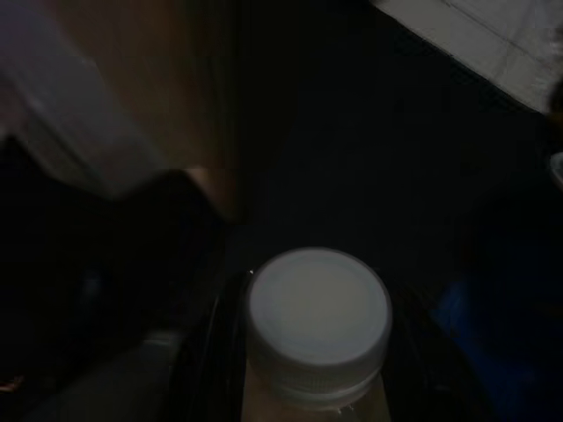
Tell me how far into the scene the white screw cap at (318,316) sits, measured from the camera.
It's roughly 7.7cm from the lens.
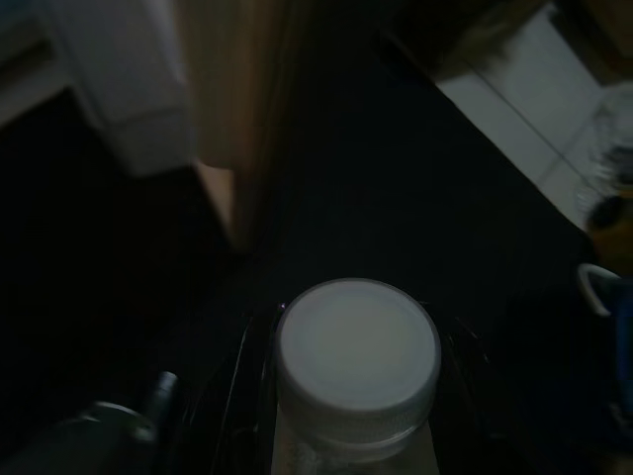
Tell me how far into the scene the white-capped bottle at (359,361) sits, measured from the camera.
It's roughly 7.7cm from the lens.
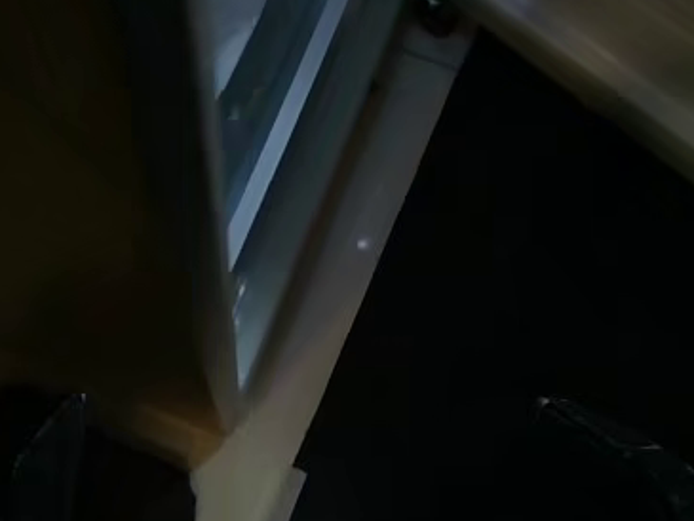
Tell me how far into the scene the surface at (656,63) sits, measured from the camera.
It's roughly 57.7cm from the lens.
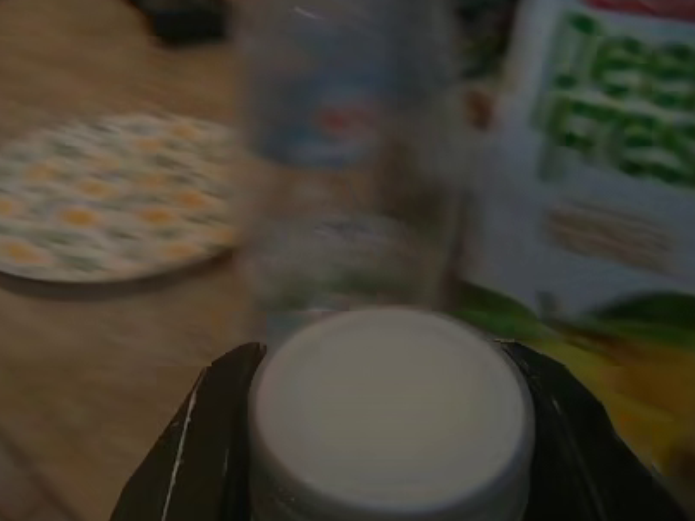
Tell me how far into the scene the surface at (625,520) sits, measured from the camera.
It's roughly 7.1cm from the lens.
